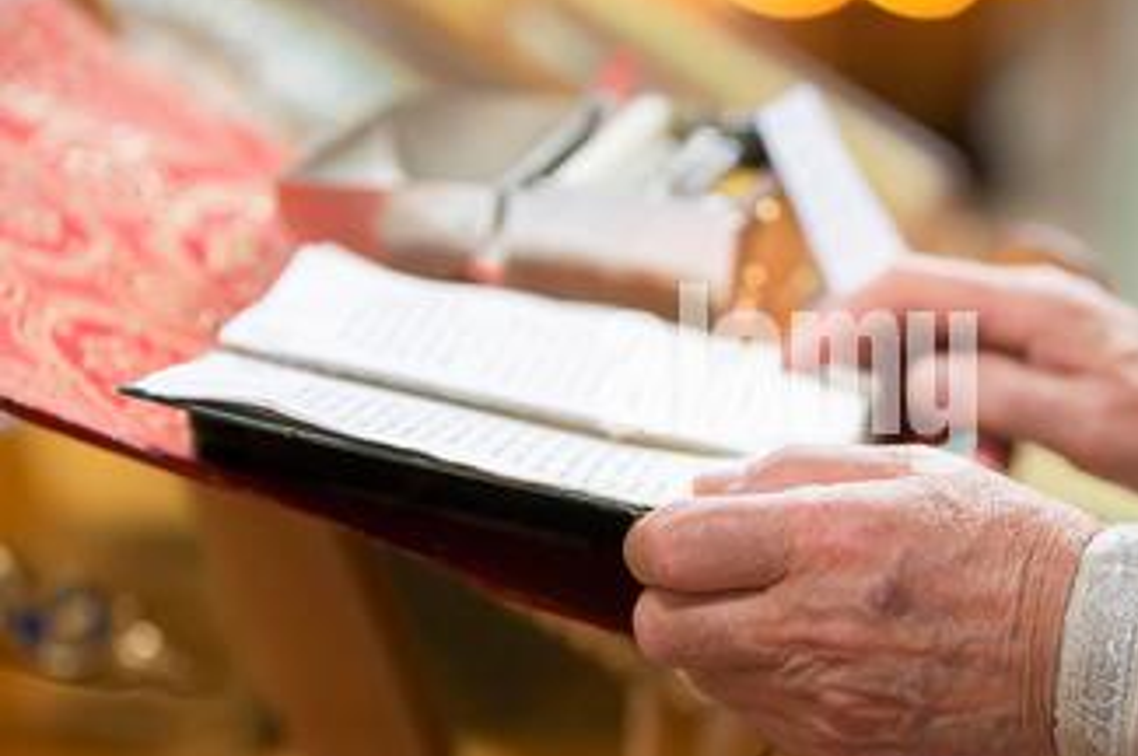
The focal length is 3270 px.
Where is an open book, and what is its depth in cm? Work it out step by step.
Pixel: (491, 393)
Edges: (127, 386), (863, 428)
Apparent size = √((863 - 127)² + (428 - 386)²) = 737 px
Real size ≈ 20.3 cm
Distance from the camera = focal length · real size / apparent size = 3270 · 20.3 / 737 = 90.1 cm
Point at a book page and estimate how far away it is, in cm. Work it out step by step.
Pixel: (544, 358)
Edges: (229, 323), (859, 421)
Apparent size = √((859 - 229)² + (421 - 323)²) = 638 px
Real size ≈ 18.2 cm
Distance from the camera = focal length · real size / apparent size = 3270 · 18.2 / 638 = 93.3 cm
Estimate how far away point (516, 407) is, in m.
0.902
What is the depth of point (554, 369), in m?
0.928
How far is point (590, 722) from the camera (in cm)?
132.6
